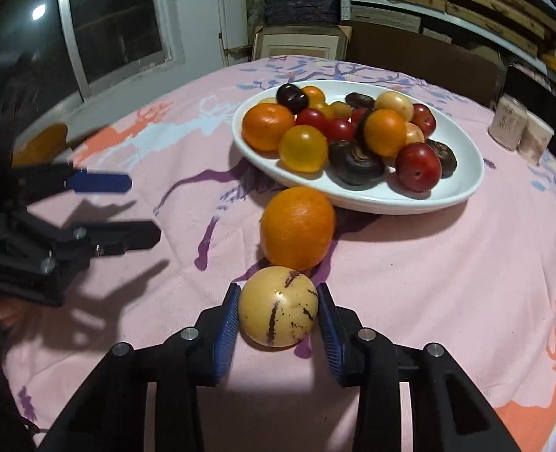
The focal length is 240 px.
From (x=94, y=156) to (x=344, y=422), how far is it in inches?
15.81

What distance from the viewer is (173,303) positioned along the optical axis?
5.13 inches

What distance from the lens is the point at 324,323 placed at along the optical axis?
9.5 centimetres

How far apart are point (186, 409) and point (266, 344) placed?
61mm

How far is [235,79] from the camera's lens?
409 mm

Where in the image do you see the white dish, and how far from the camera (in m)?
(470, 187), 0.132 m

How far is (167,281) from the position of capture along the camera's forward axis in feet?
0.462

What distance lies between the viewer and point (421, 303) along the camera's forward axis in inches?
4.67

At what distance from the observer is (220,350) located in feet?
0.245

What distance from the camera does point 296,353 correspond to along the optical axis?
0.109 m

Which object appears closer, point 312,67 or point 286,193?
point 286,193

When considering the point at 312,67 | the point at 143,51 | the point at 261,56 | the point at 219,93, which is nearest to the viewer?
the point at 219,93

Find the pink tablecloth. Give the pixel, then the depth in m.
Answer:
(451, 275), 0.126 m

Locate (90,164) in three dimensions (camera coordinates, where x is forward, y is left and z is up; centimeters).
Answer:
(24.9, 26.4, 8.7)

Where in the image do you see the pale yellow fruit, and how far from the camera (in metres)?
[278,308], 0.099 metres

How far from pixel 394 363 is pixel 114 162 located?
0.338 meters

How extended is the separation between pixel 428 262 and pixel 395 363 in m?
0.101

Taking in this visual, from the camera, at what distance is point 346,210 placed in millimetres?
172

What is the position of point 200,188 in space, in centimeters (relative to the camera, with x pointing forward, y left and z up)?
(19.8, 6.8, 3.3)

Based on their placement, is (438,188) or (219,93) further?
(219,93)
